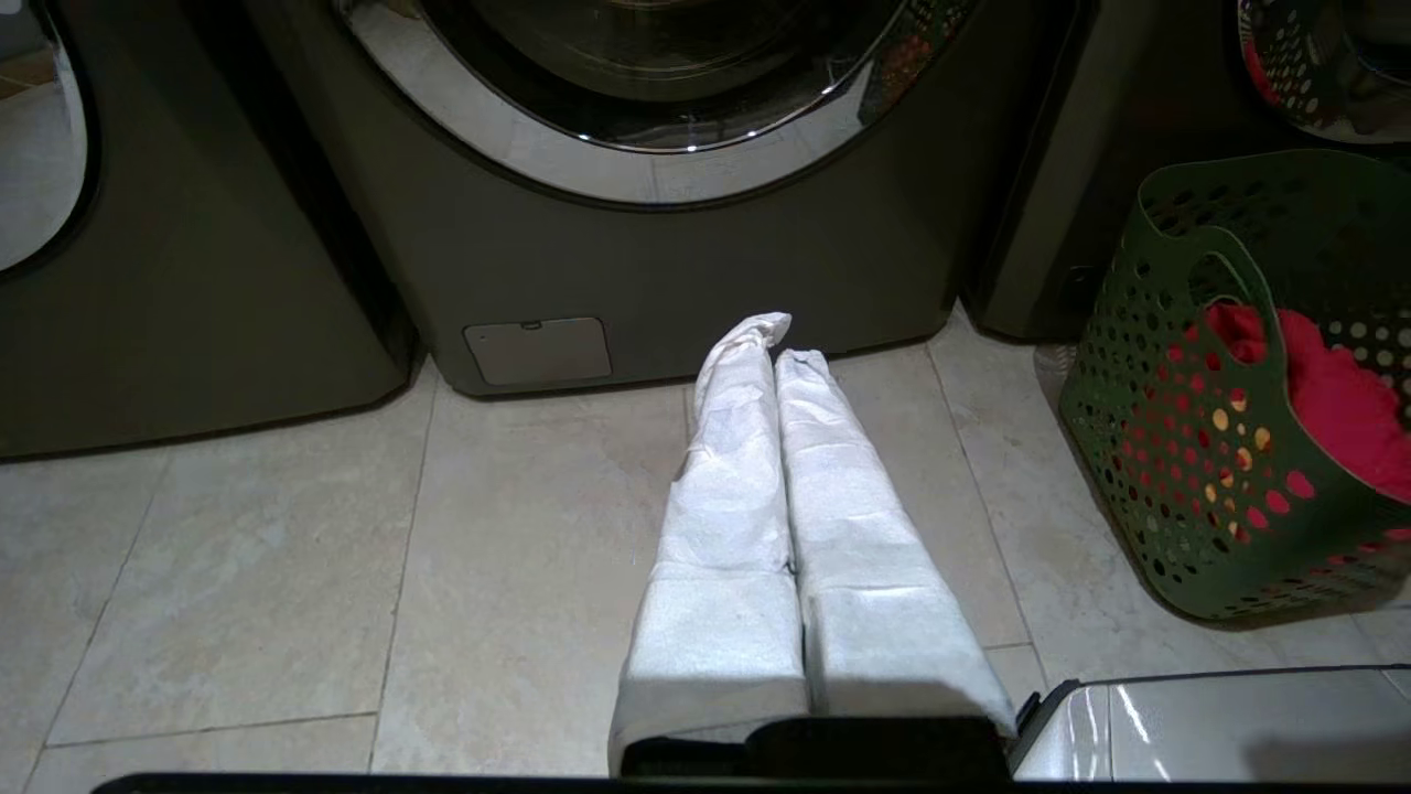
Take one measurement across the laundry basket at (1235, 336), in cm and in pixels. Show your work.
True size ≈ 47.8 cm
Endpoints: (1235, 159), (1235, 617)
Size in the image = 617 - 159 = 458 px
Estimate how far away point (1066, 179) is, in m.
0.810
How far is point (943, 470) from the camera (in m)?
0.909
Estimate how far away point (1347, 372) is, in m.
0.721
